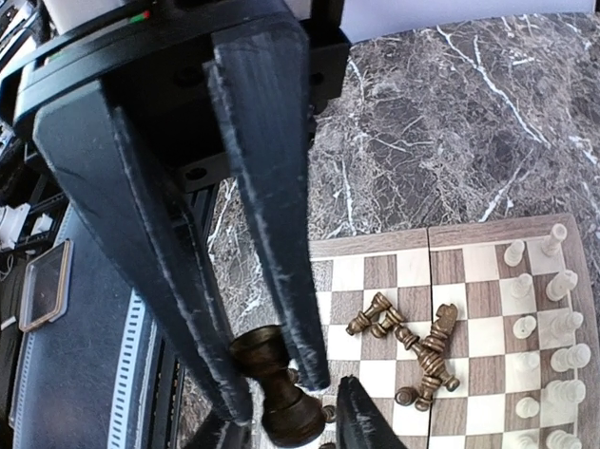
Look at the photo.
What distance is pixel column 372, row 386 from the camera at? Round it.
Approximately 0.23 m.
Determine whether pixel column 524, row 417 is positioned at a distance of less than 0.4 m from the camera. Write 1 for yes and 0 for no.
1
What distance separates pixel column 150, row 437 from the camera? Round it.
Approximately 0.31 m.
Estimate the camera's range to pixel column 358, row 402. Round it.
Approximately 0.08 m.
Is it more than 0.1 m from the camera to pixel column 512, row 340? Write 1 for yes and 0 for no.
1
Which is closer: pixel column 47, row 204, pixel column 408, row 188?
Pixel column 408, row 188.
